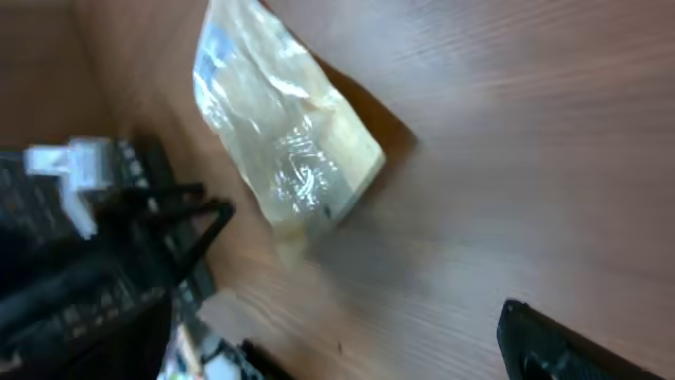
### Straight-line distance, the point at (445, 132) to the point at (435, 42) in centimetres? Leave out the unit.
4.7

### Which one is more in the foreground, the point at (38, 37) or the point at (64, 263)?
point at (64, 263)

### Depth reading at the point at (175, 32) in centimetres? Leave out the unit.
39.8

